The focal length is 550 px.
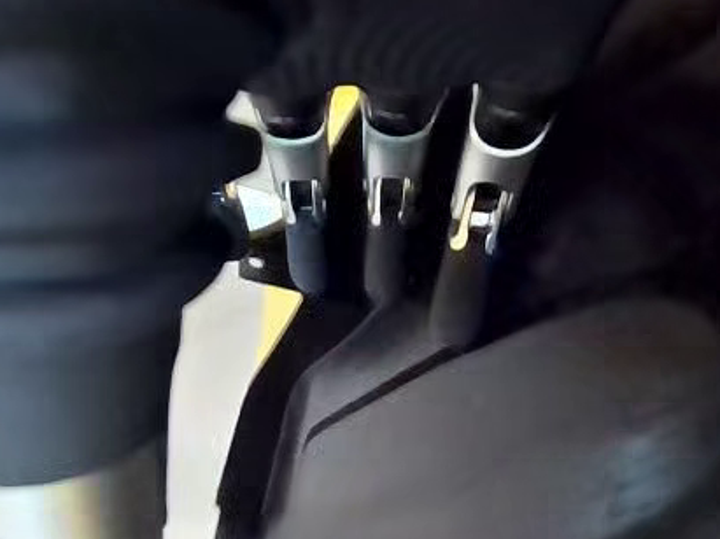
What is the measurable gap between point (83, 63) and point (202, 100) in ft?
0.039

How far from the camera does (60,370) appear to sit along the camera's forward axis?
5.9 centimetres

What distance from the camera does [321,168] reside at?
140mm

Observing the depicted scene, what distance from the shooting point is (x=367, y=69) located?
79 mm

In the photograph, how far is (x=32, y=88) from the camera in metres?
0.045

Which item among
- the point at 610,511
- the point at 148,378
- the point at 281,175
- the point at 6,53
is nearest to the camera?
the point at 6,53

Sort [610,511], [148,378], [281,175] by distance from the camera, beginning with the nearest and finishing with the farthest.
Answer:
[148,378]
[610,511]
[281,175]

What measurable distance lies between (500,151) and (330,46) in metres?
0.051

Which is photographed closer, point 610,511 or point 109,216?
point 109,216

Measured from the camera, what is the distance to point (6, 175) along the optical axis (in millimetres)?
48

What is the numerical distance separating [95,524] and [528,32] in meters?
0.087

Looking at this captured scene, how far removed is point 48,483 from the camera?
6.6cm

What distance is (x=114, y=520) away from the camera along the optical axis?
0.072m

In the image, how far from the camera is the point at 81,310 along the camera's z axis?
0.057 metres

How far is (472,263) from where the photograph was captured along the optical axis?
0.433 feet

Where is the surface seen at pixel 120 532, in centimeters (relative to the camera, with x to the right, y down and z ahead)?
(-3.4, 3.7, 7.3)

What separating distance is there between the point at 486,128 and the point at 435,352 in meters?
0.078

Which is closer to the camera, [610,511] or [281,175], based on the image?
[610,511]

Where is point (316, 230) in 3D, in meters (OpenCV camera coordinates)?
(-0.012, -0.011, 0.155)

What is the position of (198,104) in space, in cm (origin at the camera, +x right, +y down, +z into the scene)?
(-1.6, -1.6, 5.6)

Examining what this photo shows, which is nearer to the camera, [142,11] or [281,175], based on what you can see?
[142,11]
